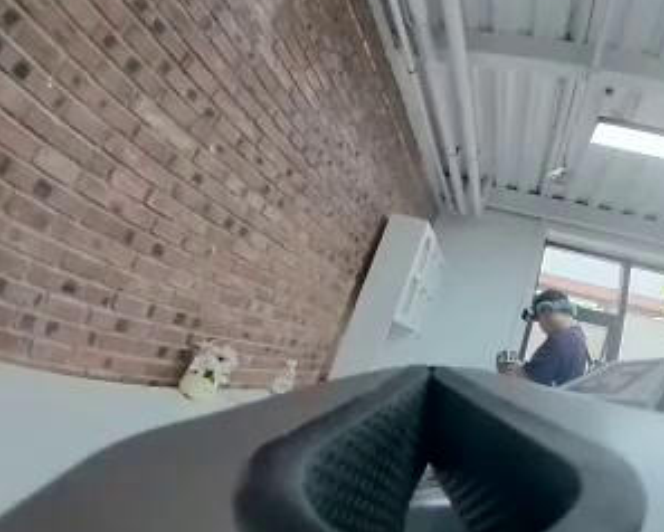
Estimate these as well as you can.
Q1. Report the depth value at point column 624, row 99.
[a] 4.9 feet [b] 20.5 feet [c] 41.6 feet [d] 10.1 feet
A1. [a]

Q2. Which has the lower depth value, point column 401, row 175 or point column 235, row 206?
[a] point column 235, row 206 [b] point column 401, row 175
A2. [a]

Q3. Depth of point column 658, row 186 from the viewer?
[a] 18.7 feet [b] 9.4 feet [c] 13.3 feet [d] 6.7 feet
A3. [d]

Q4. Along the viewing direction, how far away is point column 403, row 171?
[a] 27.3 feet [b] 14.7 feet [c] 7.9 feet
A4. [c]

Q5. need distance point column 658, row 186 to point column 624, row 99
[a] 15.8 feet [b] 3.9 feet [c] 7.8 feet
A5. [b]

